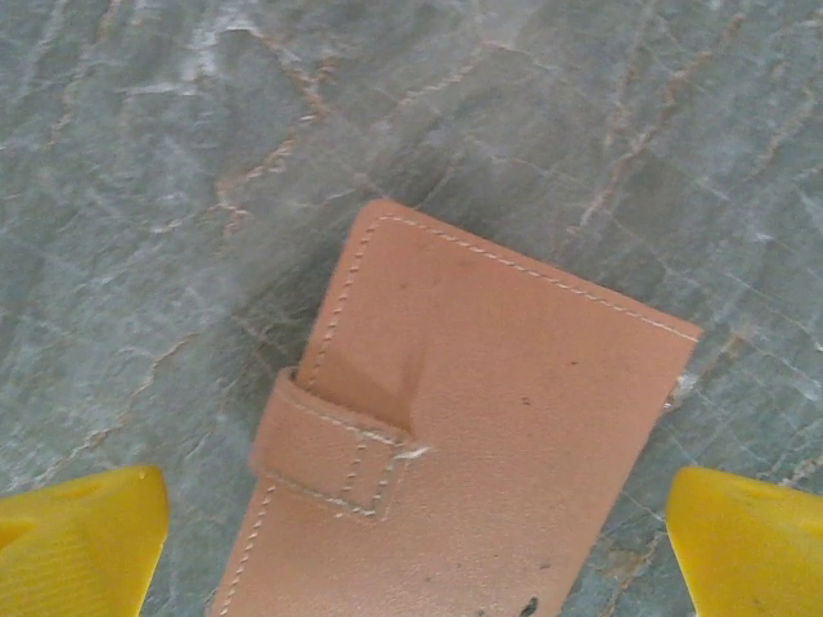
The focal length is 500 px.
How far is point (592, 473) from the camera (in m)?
0.109
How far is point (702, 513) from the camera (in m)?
0.083
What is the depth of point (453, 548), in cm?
11.0
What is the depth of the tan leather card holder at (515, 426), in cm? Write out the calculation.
Physical size: about 7.8 cm
Edges: (272, 395), (597, 531)
Size in the image = sqrt((597 - 272)^2 + (531 - 395)^2) = 352 px
Depth = focal length * physical size / size in the image = 500 * 7.8 / 352 = 11.1 cm
